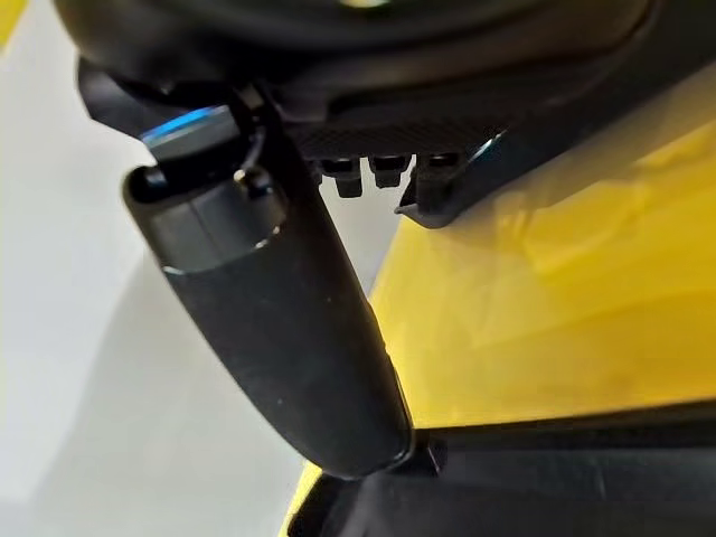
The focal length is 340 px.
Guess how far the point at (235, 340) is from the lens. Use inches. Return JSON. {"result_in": 2.4}
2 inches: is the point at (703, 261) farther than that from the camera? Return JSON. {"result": true}
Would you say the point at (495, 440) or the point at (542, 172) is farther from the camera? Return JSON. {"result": "point at (542, 172)"}
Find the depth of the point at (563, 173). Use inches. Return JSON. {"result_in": 5.7}
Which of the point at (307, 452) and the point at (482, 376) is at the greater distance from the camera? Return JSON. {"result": "point at (482, 376)"}
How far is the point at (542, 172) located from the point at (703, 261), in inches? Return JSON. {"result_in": 2.8}
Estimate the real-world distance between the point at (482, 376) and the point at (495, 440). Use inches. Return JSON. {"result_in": 1.5}
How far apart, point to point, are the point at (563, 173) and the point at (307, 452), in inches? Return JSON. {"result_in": 5.8}
